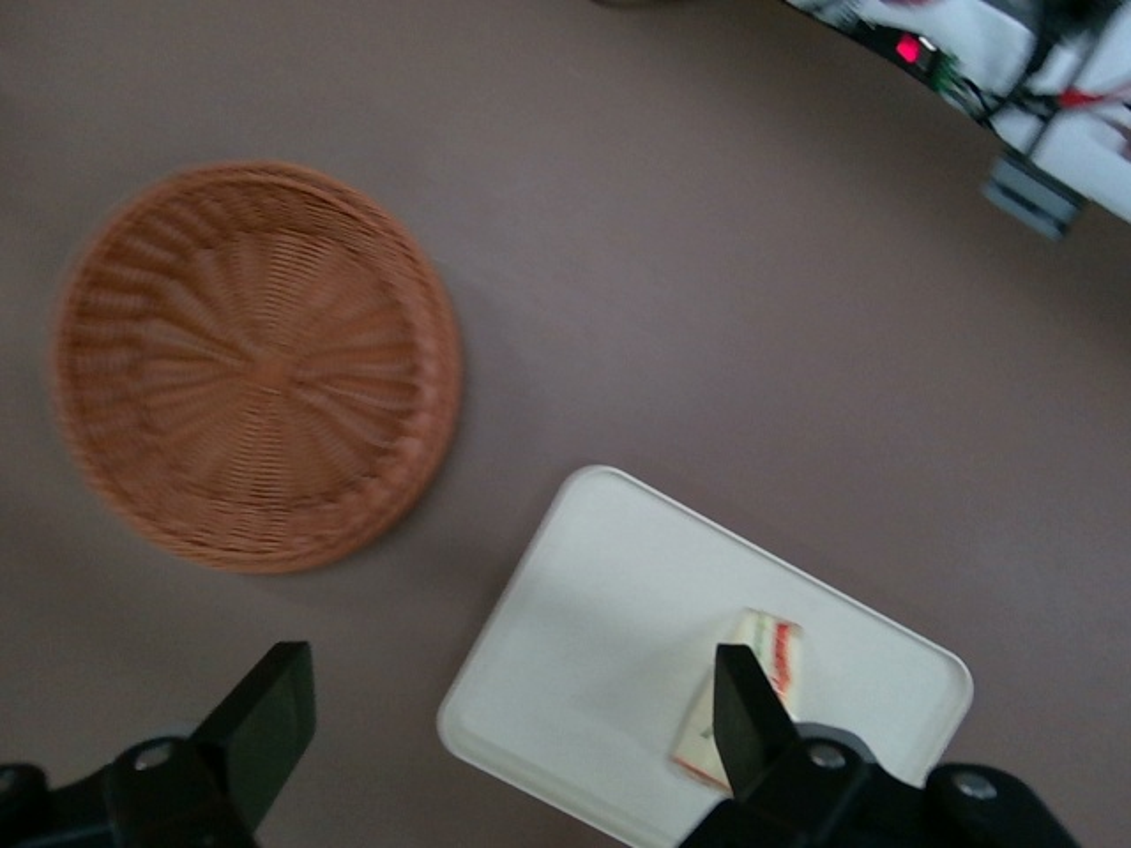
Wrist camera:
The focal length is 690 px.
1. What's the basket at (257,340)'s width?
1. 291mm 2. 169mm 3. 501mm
1
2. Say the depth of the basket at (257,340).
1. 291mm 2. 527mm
2
